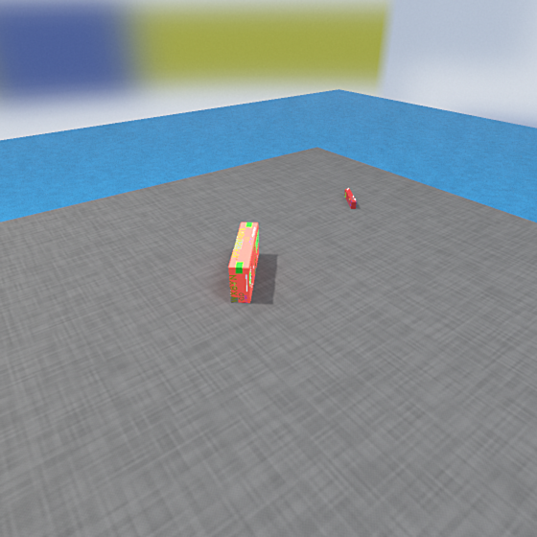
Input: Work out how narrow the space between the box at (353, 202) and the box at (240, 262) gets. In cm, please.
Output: 20
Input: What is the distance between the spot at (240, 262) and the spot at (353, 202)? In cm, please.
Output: 29
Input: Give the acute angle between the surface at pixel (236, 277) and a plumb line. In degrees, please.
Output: 0
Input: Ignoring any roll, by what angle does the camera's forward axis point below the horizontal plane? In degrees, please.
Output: 32
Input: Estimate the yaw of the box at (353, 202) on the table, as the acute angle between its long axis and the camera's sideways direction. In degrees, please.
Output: 88
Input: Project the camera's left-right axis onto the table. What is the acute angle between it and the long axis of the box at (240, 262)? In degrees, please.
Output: 86
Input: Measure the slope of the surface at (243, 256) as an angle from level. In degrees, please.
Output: 0
